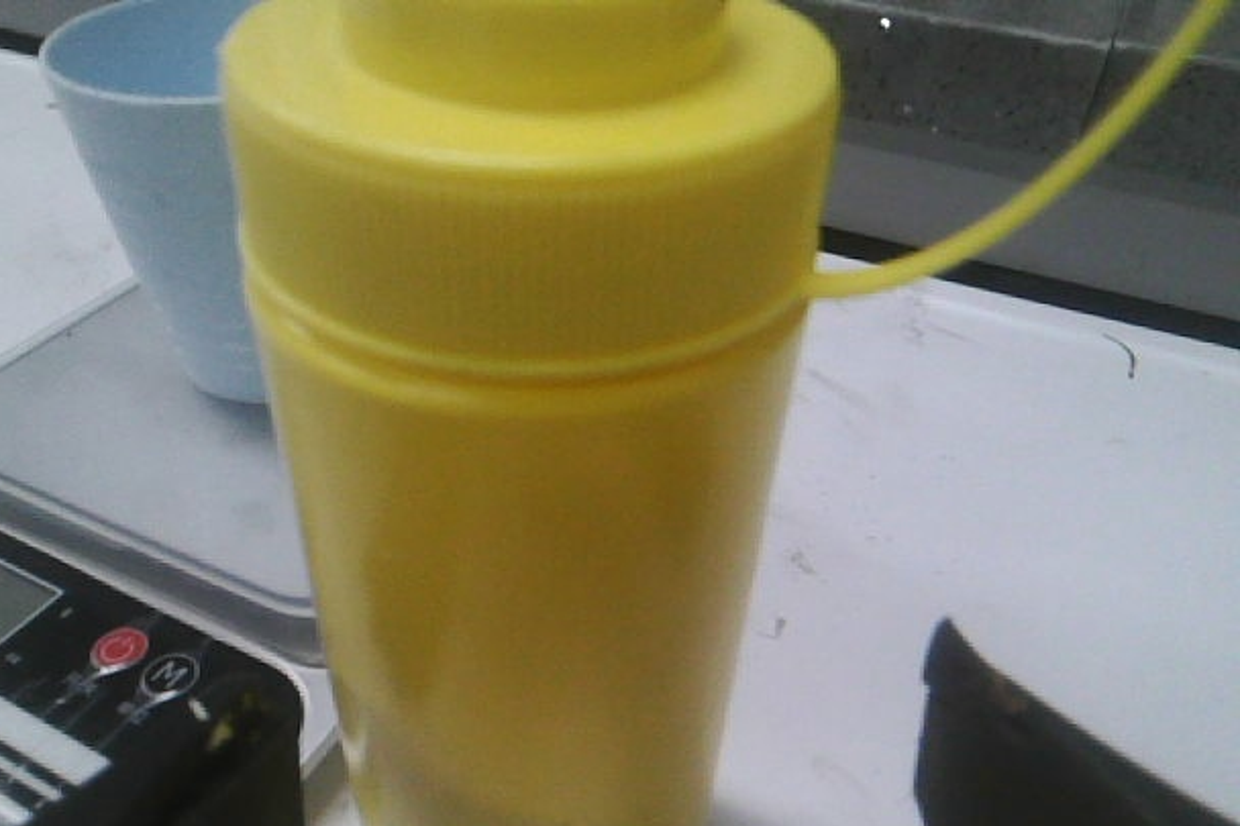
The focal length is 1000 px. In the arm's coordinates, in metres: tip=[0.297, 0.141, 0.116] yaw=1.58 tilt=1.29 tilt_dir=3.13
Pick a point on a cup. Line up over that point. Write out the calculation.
Cup: pixel (127, 66)
Where the gripper would land: below the picture
Gap right in the picture ≈ -0.111 m
Gap up in the picture ≈ 0.177 m
Picture right, in the arm's axes = (cos(yaw), sin(yaw)) = (cos(1.58), sin(1.58)) = (-0.009, 1.000)
Picture up, in the arm's axes = (-sin(yaw), cos(yaw)) = (-1.000, -0.009)
Move = gap right × picture right + gap up × picture up = -0.111 × (-0.009, 1.000) + 0.177 × (-1.000, -0.009) = (-0.176, -0.113) m
Goal = tip + move = (0.297, 0.141) + (-0.176, -0.113) = (0.121, 0.028) m
Length of the move = √((-0.176)² + (-0.113)²) = 0.209 m
Lined up before moving (within 0.02 m)? 0.209 ≥ 0.02, so no
